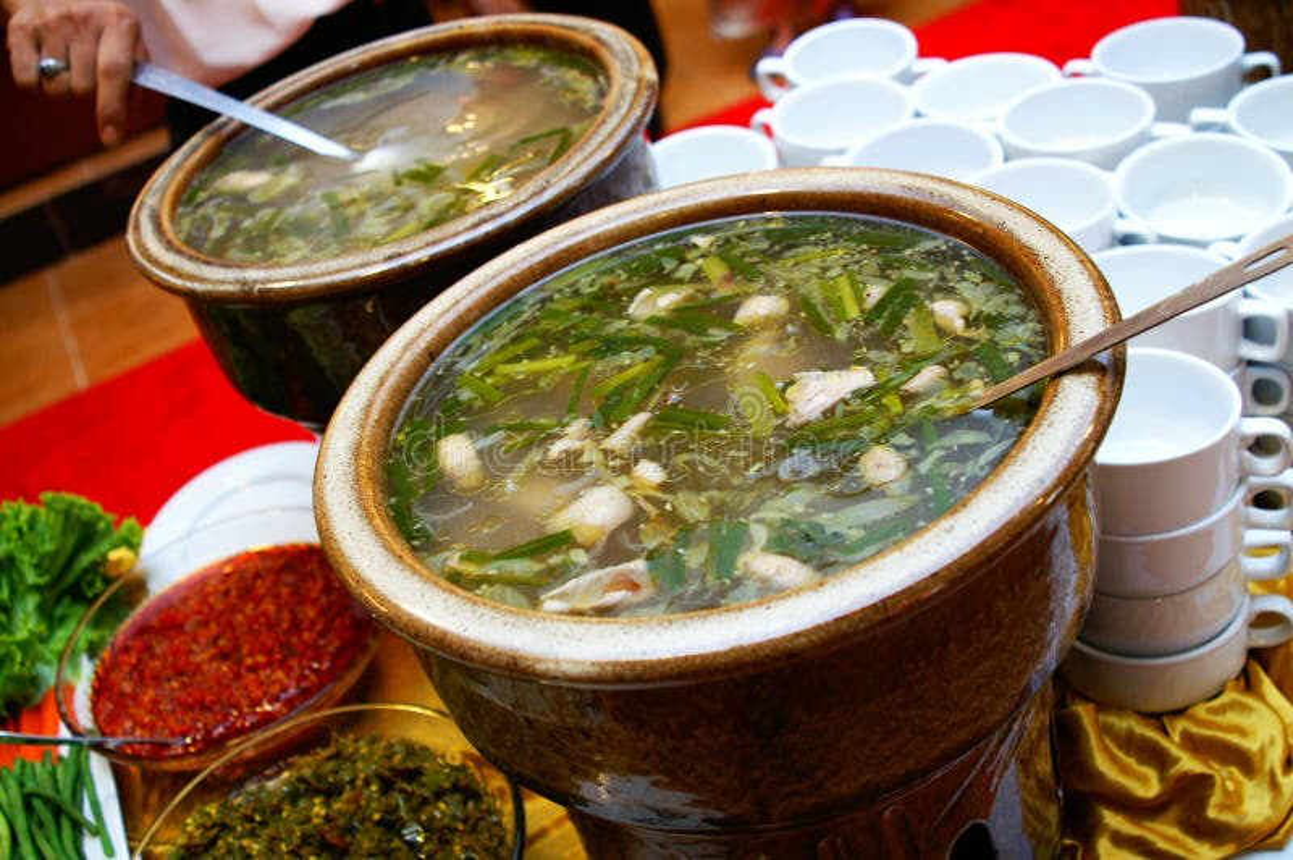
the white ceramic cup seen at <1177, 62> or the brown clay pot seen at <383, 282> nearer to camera The closer one is the brown clay pot.
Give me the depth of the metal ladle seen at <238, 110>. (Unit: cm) Maybe 123.0 cm.
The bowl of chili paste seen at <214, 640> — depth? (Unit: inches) I'd estimate 45.7 in.
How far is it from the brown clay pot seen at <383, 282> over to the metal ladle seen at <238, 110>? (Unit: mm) approx 256 mm
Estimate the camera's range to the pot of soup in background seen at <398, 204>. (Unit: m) The pot of soup in background seen at <398, 204> sits about 1.161 m away.
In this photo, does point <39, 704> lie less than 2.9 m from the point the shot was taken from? Yep
